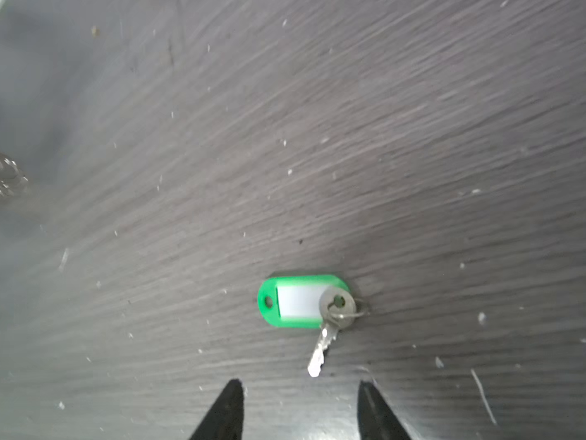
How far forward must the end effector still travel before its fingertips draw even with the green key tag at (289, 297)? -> 44 mm
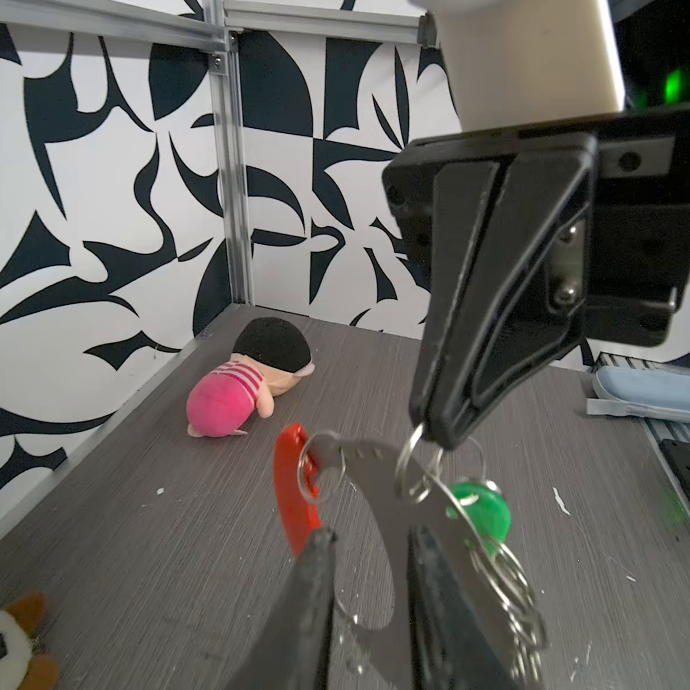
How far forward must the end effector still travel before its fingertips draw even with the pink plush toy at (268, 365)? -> 385 mm
